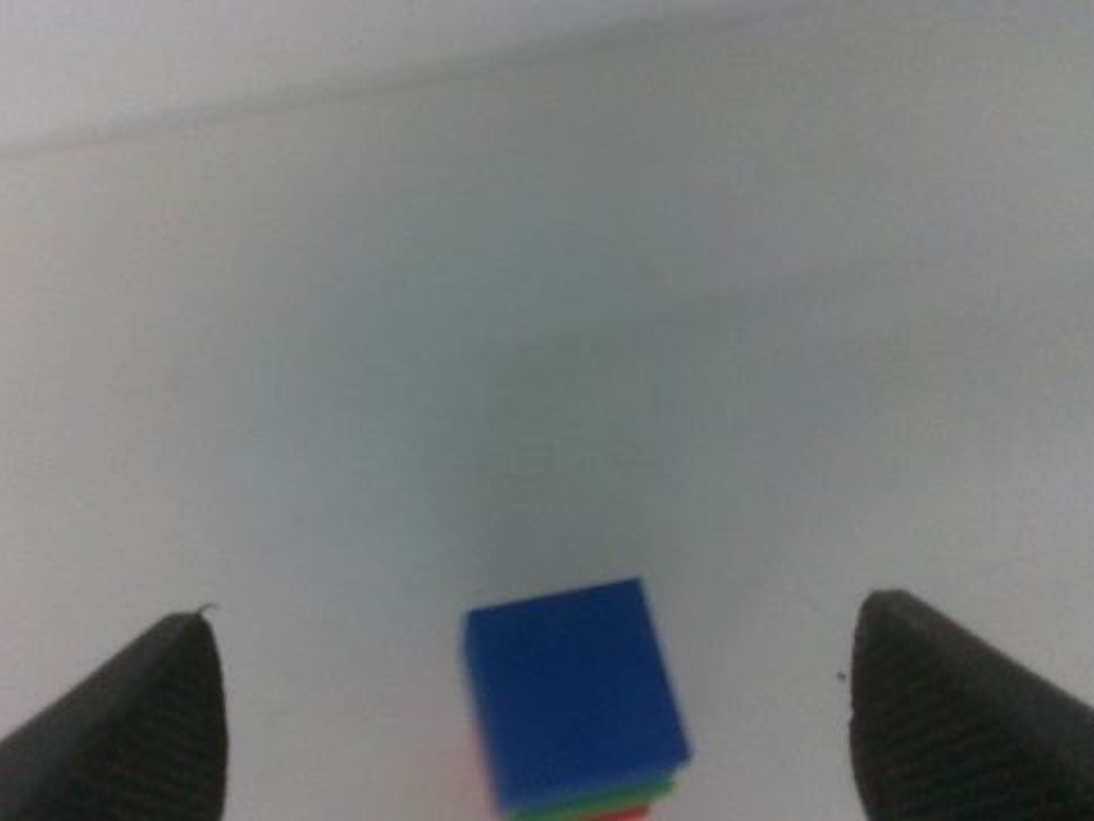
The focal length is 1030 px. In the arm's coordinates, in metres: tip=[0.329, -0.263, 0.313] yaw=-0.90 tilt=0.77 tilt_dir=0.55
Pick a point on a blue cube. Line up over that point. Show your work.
Blue cube: pixel (566, 671)
Going straight down, the gripper lands at: (442, 802)
Gap right in the picture ≈ 0.025 m
Gap up in the picture ≈ 0.024 m
Picture right, in the arm's axes = (cos(yaw), sin(yaw)) = (cos(-0.90), sin(-0.90)) = (0.622, -0.783)
Picture up, in the arm's axes = (-sin(yaw), cos(yaw)) = (0.783, 0.622)
Move = gap right × picture right + gap up × picture up = 0.025 × (0.622, -0.783) + 0.024 × (0.783, 0.622) = (0.034, -0.005) m
Target = tip + move = (0.329, -0.263) + (0.034, -0.005) = (0.363, -0.268) m
Distance to move = √(0.034² + (-0.005)²) = 0.034 m
Already lined up (within 0.02 m)? 0.034 ≥ 0.02, so no
